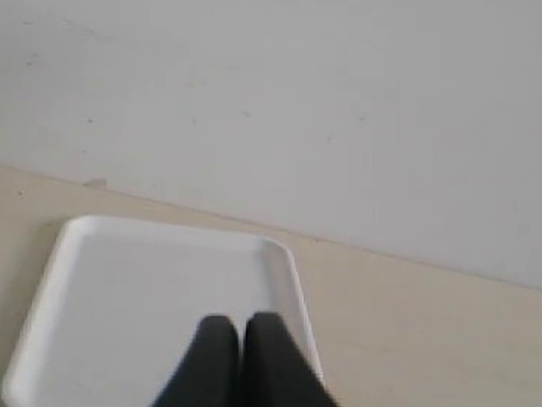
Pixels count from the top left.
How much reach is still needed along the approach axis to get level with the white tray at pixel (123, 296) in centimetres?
38.4 cm.
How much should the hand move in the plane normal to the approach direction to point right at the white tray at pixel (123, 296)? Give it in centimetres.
Left by 8.7 cm, down by 21.0 cm.
